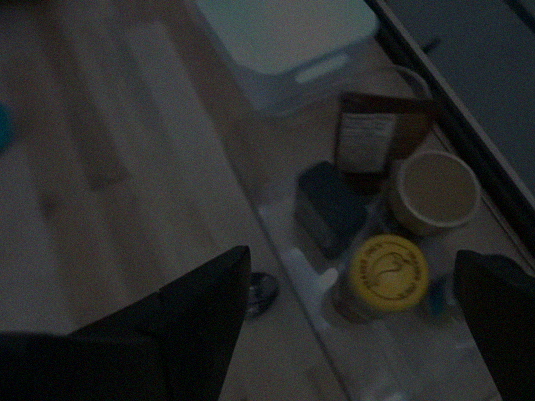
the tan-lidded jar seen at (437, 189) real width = 0.063 metres.
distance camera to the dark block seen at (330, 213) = 0.267 metres.
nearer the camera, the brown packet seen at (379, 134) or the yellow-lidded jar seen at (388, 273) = The yellow-lidded jar.
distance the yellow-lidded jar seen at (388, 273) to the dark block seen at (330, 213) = 0.066 metres.
